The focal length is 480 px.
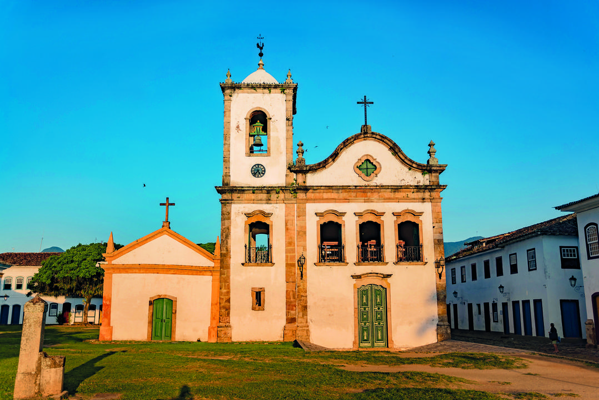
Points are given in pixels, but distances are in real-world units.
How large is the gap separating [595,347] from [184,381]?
679 inches

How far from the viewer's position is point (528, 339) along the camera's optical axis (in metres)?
25.9

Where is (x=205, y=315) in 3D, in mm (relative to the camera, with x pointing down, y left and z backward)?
(5562, 4522, -23078)

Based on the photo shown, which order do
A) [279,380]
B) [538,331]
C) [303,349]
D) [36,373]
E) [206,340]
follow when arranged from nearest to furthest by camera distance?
[36,373], [279,380], [303,349], [206,340], [538,331]

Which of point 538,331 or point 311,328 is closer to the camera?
point 311,328

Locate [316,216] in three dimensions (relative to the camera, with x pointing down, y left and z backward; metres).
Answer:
(0.83, -0.83, -23.62)

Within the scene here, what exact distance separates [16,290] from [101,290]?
49.3 ft

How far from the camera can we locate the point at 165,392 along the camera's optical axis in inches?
405

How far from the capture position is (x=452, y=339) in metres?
24.9

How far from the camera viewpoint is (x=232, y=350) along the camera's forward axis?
61.2 feet

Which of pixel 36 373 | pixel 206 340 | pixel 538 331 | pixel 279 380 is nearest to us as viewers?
pixel 36 373

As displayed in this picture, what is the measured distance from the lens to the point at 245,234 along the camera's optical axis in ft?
76.9

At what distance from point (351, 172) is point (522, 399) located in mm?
15063

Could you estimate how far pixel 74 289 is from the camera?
149 ft

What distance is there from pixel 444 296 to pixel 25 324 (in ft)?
59.5

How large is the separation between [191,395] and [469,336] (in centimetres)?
2358

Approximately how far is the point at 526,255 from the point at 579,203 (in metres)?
8.51

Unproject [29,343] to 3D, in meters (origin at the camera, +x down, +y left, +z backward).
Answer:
(2.85, 5.38, -9.59)

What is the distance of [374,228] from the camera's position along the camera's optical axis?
1027 inches

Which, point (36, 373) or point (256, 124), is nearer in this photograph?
point (36, 373)

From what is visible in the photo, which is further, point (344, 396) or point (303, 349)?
point (303, 349)

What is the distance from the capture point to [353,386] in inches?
448

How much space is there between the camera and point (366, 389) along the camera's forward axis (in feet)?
36.5
